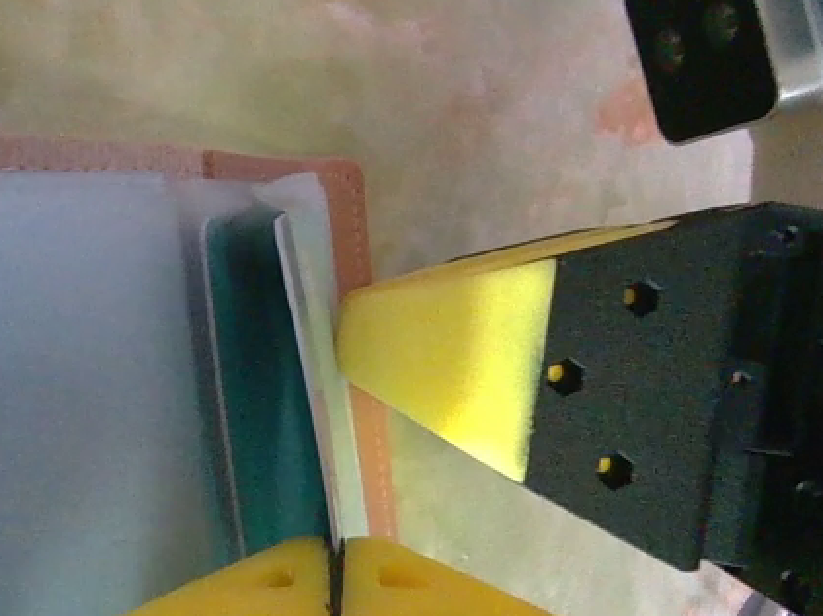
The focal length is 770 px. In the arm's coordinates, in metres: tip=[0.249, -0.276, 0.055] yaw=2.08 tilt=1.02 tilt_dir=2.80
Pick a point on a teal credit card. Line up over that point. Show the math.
Teal credit card: at (272, 435)
Where the gripper would land: (151, 495)
Error right in the picture ≈ 0.021 m
Error up in the picture ≈ 0.009 m
Picture right, in the arm's axes = (cos(yaw), sin(yaw)) = (cos(2.08), sin(2.08)) = (-0.487, 0.873)
Picture up, in the arm's axes = (-sin(yaw), cos(yaw)) = (-0.873, -0.487)
Move = error right × picture right + error up × picture up = 0.021 × (-0.487, 0.873) + 0.009 × (-0.873, -0.487) = (-0.018, 0.014) m
Target = tip + move = (0.249, -0.276) + (-0.018, 0.014) = (0.231, -0.262) m
Length of the move = √((-0.018)² + 0.014²) = 0.023 m
Already lined up (within 0.02 m)? 0.023 ≥ 0.02, so no
